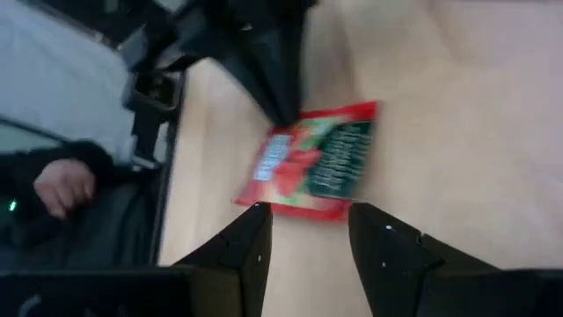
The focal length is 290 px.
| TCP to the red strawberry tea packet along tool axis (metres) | 0.042 |
